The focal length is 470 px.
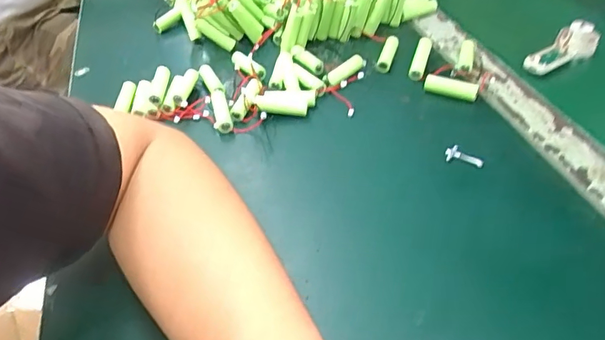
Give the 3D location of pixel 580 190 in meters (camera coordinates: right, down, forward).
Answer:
(0.216, 0.016, 0.367)

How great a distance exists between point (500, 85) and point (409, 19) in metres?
0.164

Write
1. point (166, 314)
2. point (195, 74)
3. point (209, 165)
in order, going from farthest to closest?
point (195, 74) > point (209, 165) > point (166, 314)

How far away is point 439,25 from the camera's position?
57.0 centimetres

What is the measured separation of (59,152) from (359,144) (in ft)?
0.804

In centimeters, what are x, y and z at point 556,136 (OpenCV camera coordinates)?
(22.2, -2.9, 41.2)

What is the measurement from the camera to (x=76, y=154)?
0.261 meters

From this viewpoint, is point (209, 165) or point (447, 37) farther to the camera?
point (447, 37)

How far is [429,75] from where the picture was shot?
46.9 centimetres

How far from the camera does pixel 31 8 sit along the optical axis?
2.763 ft

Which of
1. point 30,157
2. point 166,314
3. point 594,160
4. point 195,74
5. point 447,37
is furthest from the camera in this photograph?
point 447,37

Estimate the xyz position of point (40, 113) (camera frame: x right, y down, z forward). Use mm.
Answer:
(-141, -31, 254)

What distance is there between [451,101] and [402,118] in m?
0.057

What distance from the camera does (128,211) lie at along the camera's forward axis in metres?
0.276

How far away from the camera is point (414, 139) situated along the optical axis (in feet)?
1.354

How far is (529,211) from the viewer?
349mm

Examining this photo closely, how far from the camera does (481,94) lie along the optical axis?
455 millimetres

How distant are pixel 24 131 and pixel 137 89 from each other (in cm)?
25.9

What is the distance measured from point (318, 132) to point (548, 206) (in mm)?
198

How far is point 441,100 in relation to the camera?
0.461 m

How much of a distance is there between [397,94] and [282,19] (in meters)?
0.164

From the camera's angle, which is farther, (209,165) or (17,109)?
(209,165)

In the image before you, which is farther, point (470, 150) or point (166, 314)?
point (470, 150)
